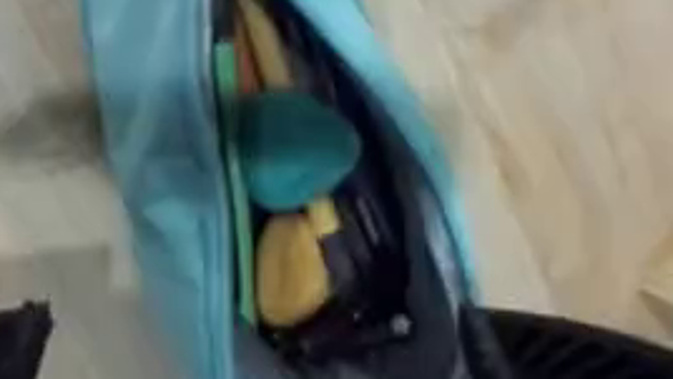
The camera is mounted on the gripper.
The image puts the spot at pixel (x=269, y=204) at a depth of 319 millimetres.
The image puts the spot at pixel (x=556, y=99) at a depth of 375 millimetres.
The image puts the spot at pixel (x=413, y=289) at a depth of 337 millimetres.
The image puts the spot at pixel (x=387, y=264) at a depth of 342 millimetres.
